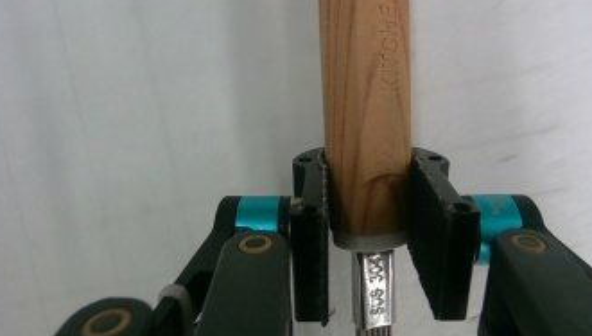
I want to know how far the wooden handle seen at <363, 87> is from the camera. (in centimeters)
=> 8.6
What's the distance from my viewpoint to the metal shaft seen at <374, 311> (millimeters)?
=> 88
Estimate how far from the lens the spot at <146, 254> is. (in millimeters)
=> 118
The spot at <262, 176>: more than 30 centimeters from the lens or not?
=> No.
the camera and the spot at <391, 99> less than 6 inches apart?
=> Yes.
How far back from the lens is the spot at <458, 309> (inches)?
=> 2.9
